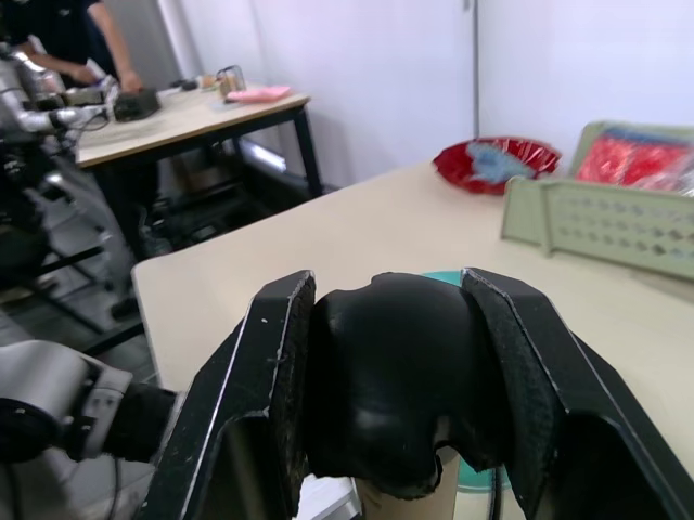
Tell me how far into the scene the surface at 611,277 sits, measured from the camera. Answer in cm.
approximately 53.0 centimetres

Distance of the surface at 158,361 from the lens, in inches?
approximately 21.7 inches

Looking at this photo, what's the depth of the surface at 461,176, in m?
approximately 0.803 metres

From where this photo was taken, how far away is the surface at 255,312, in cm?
approximately 7.4 centimetres

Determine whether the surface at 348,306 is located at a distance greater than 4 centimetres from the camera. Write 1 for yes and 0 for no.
1

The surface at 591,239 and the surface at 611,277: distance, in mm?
approximately 53 millimetres

